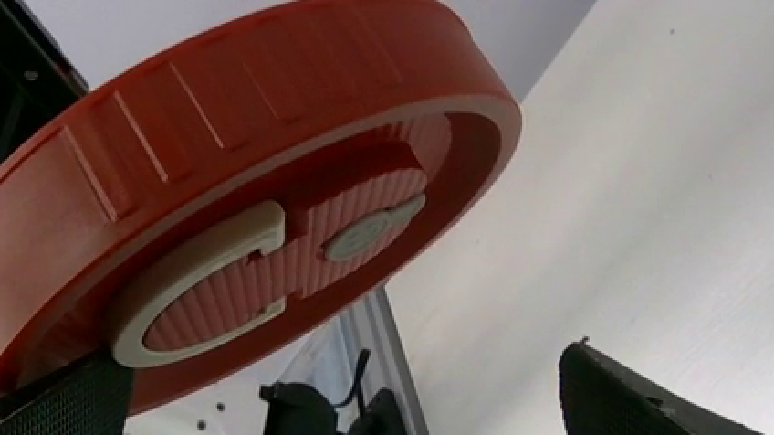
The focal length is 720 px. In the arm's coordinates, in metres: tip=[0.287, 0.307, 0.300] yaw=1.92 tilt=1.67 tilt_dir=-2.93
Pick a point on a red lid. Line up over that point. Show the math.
Red lid: pixel (247, 203)
Where the gripper would land: (341, 351)
Gap right in the image ≈ 0.027 m (as if seen from straight overhead; perspective puts the point's pixel left of the landing spot)
Gap up in the image ≈ -0.005 m (as if seen from straight overhead; perspective puts the point's pixel above the landing spot)
Image right, in the arm's axes = (cos(yaw), sin(yaw)) = (cos(1.92), sin(1.92)) = (-0.342, 0.940)
Image up, in the arm's axes = (-sin(yaw), cos(yaw)) = (-0.940, -0.342)
Move = gap right × image right + gap up × image up = 0.027 × (-0.342, 0.940) + (-0.005) × (-0.940, -0.342) = (-0.005, 0.027) m
Target = tip + move = (0.287, 0.307) + (-0.005, 0.027) = (0.282, 0.334) m
Length of the move = √((-0.005)² + 0.027²) = 0.027 m
Lined up to begin with (within 0.02 m)? 0.027 ≥ 0.02, so no
